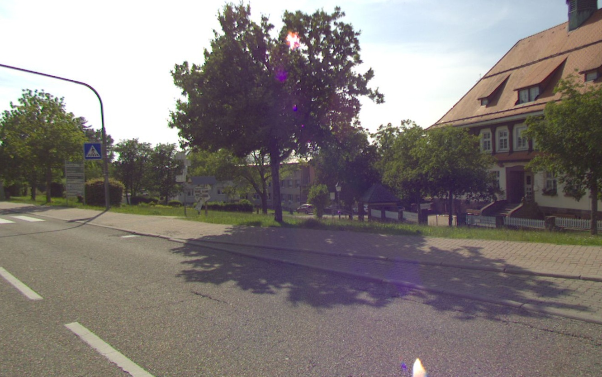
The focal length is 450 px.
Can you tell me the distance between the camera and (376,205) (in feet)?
157

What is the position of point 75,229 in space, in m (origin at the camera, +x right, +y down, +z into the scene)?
(-7.52, 1.30, 15.49)

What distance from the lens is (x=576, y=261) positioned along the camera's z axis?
22.4ft

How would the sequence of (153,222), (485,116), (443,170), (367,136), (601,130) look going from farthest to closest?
(485,116) > (443,170) > (601,130) > (153,222) > (367,136)

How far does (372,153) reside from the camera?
168 feet

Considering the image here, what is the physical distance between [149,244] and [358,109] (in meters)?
6.00

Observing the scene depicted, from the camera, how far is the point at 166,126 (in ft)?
45.0

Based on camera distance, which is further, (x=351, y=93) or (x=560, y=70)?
(x=560, y=70)

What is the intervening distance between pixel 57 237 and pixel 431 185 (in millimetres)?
27540

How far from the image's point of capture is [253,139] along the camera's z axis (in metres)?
12.4

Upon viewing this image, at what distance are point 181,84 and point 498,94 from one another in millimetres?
36461

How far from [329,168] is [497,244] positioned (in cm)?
4228

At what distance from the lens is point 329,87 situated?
10901mm

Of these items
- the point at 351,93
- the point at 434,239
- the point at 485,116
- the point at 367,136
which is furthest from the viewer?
the point at 485,116

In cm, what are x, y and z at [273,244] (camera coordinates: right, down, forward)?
(-61, 122, 1028)

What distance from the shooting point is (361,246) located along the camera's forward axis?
927 centimetres

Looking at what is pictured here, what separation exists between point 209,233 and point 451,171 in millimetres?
21601

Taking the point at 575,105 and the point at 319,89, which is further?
the point at 575,105

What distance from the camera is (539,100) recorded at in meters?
34.9

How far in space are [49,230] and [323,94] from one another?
33.2ft

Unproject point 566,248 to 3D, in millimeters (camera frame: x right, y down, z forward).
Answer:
(4621, 1026, 7695)

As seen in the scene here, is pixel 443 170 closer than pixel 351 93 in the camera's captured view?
No

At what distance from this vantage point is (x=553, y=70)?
35.5 metres
